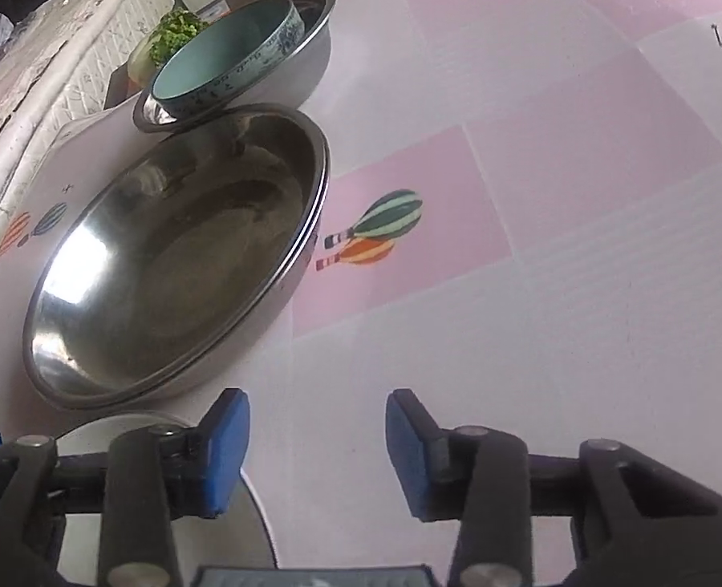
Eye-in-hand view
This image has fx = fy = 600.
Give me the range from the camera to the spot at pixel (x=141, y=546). The camera is separated from the spot at pixel (x=141, y=546) by 6.2 centimeters.
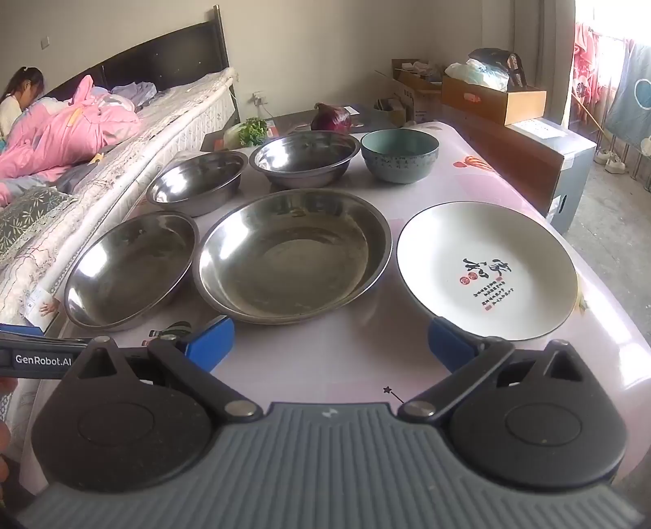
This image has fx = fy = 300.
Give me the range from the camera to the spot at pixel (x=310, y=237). The camera is separated from the spot at pixel (x=310, y=237) by 34.6 centimeters.
